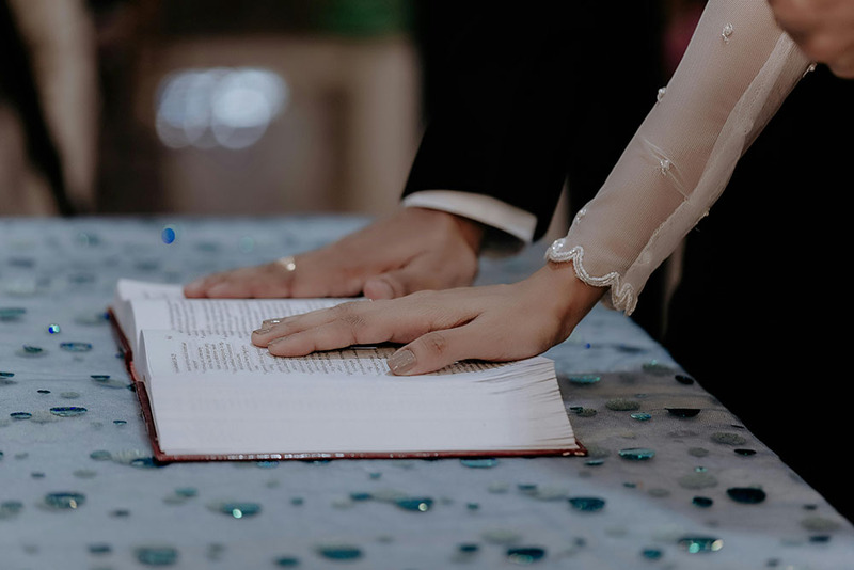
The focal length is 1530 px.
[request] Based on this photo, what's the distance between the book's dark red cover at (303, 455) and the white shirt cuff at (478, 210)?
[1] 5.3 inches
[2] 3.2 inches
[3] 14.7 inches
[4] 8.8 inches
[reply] [3] 14.7 inches
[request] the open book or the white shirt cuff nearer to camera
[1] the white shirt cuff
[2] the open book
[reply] [2] the open book
